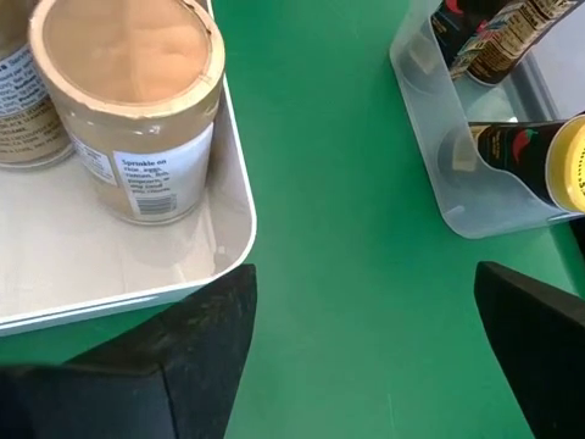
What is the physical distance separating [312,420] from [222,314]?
16.3cm

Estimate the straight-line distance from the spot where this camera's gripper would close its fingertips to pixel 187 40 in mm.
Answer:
105

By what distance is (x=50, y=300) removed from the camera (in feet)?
0.674

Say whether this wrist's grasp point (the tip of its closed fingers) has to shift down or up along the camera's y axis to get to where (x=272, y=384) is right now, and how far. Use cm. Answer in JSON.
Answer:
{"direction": "down", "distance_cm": 7.2}

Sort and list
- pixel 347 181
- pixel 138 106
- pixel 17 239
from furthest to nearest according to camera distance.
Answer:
pixel 347 181 → pixel 17 239 → pixel 138 106

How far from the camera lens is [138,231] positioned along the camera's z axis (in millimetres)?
226

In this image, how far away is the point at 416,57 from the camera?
0.286 metres

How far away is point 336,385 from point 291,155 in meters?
0.147

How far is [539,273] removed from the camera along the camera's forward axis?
0.942ft

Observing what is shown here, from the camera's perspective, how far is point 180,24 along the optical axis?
14.4 centimetres

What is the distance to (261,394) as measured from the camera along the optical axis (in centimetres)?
21.4

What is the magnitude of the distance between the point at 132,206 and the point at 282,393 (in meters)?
0.125

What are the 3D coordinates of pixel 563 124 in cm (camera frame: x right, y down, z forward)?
(13.7, -4.8, 18.8)

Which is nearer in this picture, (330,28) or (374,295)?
(374,295)

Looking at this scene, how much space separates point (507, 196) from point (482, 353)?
0.355ft

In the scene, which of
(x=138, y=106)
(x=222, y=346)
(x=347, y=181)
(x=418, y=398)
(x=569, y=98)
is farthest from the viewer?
(x=569, y=98)

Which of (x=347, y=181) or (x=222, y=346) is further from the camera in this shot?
(x=347, y=181)

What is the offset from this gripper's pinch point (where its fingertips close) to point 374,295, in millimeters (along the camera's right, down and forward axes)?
(34, 31, 141)

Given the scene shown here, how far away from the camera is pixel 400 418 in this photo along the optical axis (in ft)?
0.748

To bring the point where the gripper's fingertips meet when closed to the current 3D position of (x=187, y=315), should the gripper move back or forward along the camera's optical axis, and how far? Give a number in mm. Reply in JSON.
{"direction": "back", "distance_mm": 32}

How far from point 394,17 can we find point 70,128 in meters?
0.293

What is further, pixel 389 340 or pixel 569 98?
pixel 569 98

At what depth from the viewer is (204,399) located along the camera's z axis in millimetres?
76

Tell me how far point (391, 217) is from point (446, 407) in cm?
12.5

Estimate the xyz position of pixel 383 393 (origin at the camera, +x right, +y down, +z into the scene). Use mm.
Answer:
(54, 103, 230)

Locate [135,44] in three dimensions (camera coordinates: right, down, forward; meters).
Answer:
(-0.053, -0.060, 0.140)

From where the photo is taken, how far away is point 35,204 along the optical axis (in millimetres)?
219
